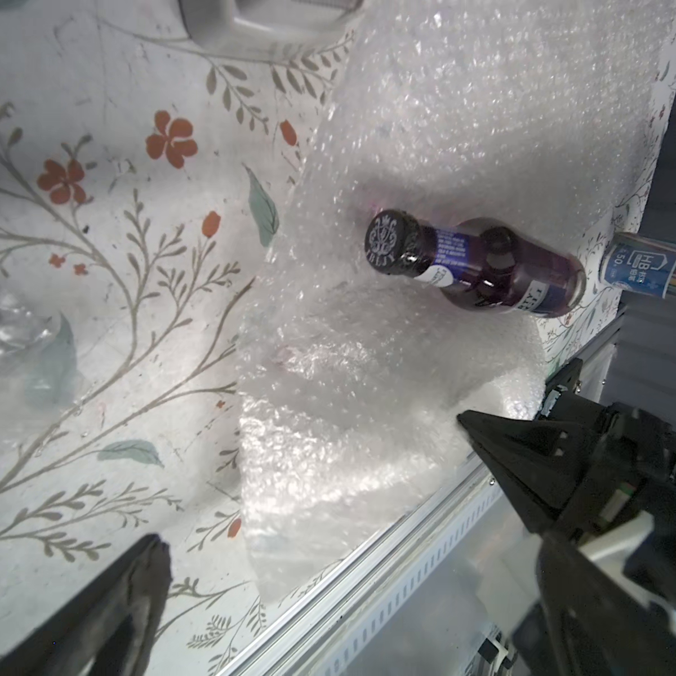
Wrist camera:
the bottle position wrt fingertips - Right 0.077 meters, up 0.026 meters, forward 0.133 meters
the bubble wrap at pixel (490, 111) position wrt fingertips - Right 0.091 meters, up 0.100 meters, forward 0.216 meters
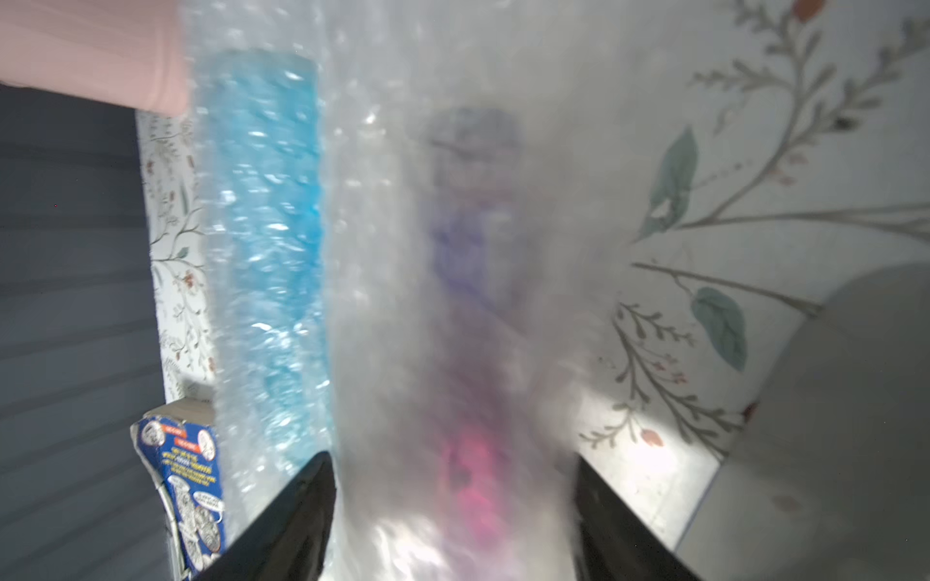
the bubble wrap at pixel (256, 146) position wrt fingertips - Left 0.057 meters, up 0.079 meters, forward 0.037 meters
